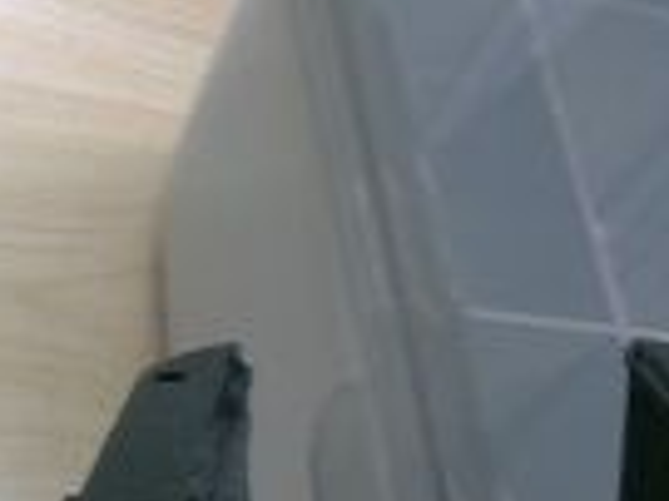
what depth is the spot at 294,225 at Roughly 0.146 m from the viewpoint.
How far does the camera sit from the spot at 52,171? 0.210 m, roughly.
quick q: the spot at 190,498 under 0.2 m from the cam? Yes
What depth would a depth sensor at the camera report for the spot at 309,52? Estimated at 0.131 m.
